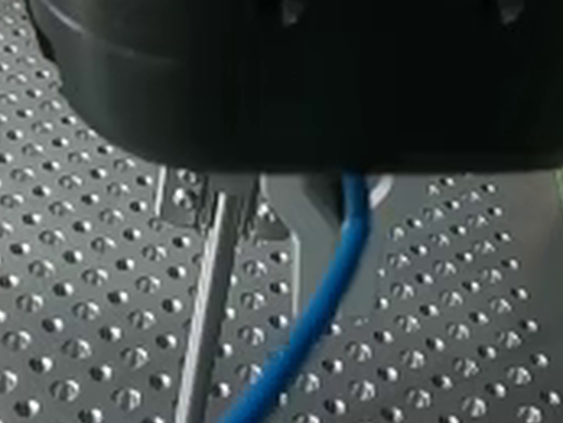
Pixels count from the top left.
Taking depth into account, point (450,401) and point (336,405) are 4.2 cm apart.
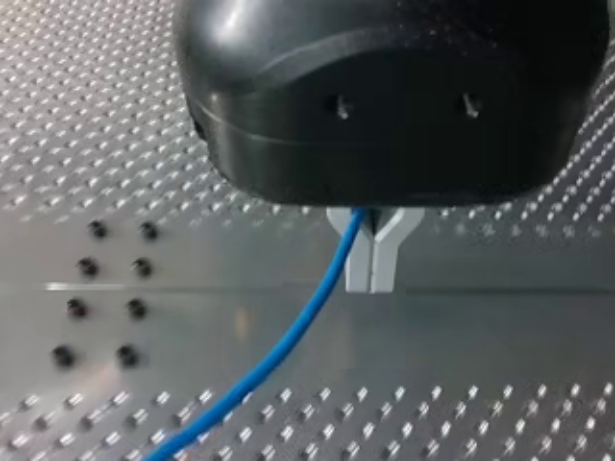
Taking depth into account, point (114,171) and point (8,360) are 15.4 cm apart.
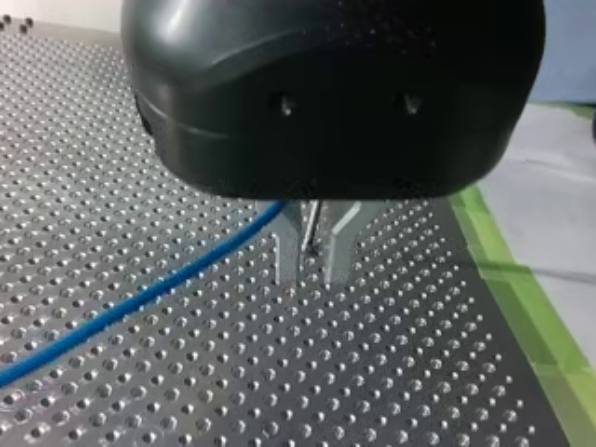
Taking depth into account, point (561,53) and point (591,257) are 57.2 cm apart.
